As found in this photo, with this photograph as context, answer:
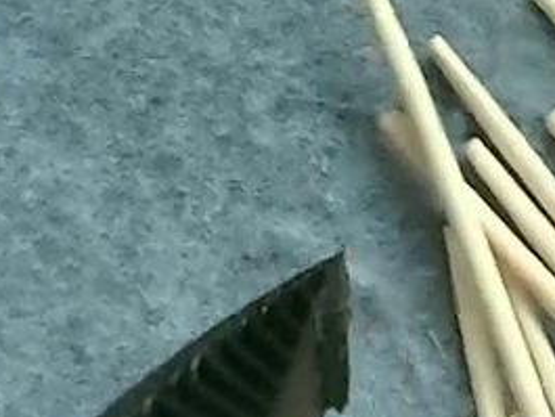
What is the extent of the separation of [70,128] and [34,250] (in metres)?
0.026

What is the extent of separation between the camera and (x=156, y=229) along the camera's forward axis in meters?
0.197

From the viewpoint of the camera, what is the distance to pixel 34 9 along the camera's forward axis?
0.205 meters

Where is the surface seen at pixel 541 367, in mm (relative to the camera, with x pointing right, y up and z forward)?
(51, -31, 183)

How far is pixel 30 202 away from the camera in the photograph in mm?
201

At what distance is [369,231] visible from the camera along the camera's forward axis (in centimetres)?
19.2

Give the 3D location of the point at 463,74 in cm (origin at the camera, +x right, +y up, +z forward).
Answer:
(3.8, 2.7, 18.9)

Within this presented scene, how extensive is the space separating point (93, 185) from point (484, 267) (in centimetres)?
8.2

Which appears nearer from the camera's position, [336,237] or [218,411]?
[218,411]

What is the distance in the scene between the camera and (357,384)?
189mm

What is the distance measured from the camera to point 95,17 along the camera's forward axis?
20.4 centimetres

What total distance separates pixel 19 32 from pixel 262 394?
0.123m

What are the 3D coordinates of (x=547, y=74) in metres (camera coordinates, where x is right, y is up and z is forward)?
(0.056, 0.028, 0.192)

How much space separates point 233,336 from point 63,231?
0.300ft

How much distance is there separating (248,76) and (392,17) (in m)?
0.034

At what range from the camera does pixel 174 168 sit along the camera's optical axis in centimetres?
19.8

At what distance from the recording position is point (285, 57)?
7.80 inches

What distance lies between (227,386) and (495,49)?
0.112 metres

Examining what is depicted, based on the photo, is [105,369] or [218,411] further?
[105,369]

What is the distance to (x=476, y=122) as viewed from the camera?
0.191 metres

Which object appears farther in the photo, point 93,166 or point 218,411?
point 93,166
